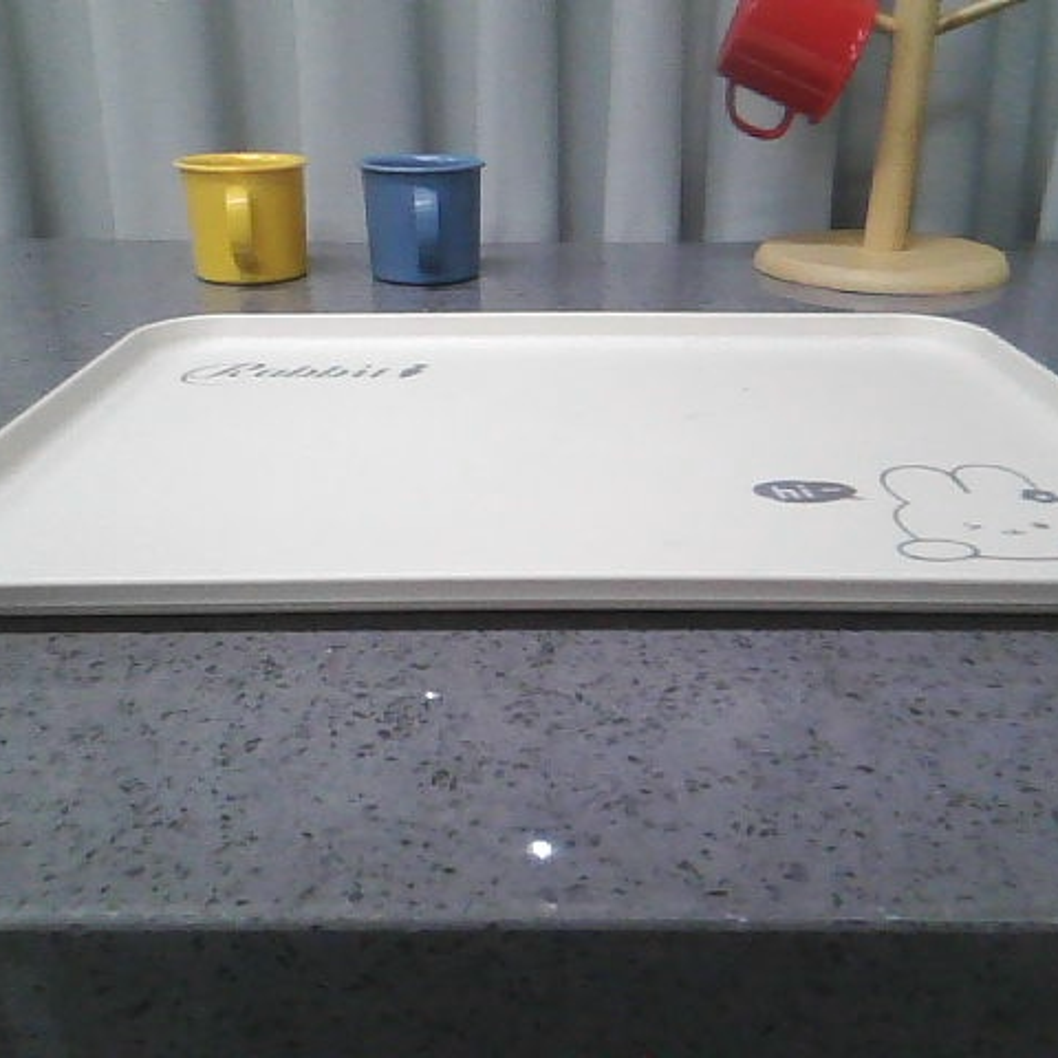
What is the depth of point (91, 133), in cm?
81.1
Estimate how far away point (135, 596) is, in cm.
26.4
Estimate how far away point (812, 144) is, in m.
0.747
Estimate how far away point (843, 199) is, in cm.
82.3
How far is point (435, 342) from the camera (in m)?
0.504
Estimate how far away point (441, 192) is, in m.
0.614
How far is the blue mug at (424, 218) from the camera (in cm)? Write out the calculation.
Edges: (369, 218), (479, 218)
Physical size ≈ 6.4 cm
Size in the image = 479 − 369 = 110 px
Focal length ≈ 1080 px
Distance = focal length × physical size ÷ size in the image = 1080 × 6.4 ÷ 110 = 62.8 cm
